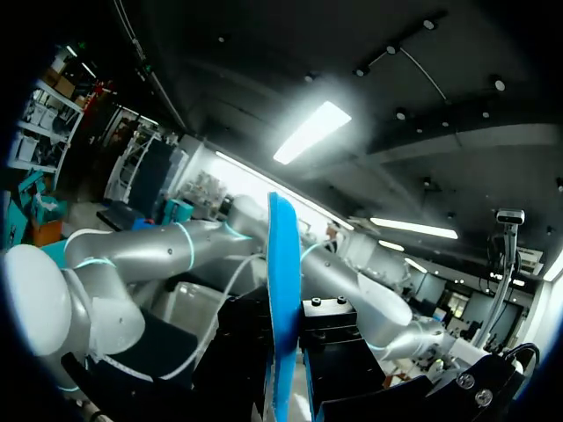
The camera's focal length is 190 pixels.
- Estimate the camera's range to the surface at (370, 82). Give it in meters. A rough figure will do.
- approx. 1.60 m
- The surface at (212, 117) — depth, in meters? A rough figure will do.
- approx. 4.28 m
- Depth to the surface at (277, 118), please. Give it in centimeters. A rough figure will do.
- approx. 328 cm
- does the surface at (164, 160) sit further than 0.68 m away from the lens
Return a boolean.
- true
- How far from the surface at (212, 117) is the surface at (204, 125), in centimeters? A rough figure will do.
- approx. 86 cm
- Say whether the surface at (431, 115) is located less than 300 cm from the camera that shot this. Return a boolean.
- true
